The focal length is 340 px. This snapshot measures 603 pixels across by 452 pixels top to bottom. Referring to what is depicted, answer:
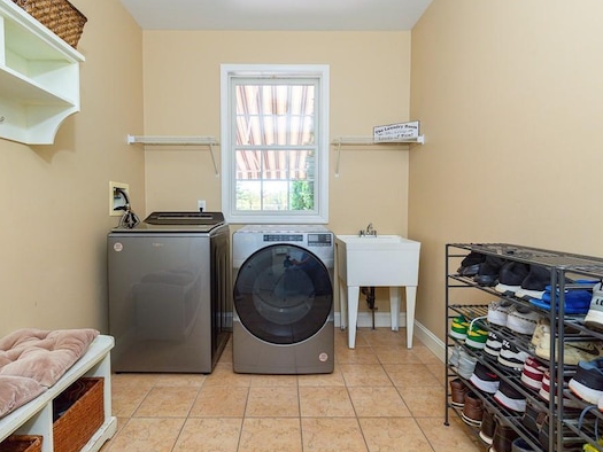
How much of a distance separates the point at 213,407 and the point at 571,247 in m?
1.76

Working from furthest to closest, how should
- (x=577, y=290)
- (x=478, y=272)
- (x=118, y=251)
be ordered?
(x=118, y=251)
(x=478, y=272)
(x=577, y=290)

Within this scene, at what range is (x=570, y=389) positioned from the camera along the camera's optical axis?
38.4 inches

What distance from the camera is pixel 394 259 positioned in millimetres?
2477

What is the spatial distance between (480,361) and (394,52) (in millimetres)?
2560

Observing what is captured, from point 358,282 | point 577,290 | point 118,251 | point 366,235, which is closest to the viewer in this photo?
point 577,290

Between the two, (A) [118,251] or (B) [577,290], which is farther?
(A) [118,251]

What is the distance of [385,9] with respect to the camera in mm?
2594

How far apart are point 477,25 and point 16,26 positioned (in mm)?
2184

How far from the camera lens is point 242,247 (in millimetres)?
2036

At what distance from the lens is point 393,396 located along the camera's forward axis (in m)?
1.90

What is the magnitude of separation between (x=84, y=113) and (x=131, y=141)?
2.12 feet

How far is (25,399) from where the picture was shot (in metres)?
0.98

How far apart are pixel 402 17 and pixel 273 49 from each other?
3.47ft

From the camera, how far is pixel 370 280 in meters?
2.48

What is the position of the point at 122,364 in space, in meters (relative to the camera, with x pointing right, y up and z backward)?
(-1.11, -0.85, -2.07)

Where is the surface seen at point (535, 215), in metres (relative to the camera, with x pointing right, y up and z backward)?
(1.00, 0.05, -1.50)

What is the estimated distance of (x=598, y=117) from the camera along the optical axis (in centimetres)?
120

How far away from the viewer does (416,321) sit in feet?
9.26

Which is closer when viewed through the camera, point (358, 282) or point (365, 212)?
point (358, 282)

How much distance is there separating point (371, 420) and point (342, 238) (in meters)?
1.47

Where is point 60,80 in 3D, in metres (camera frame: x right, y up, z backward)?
(-1.08, 0.65, -1.47)

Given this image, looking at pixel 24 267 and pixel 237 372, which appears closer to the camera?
pixel 24 267
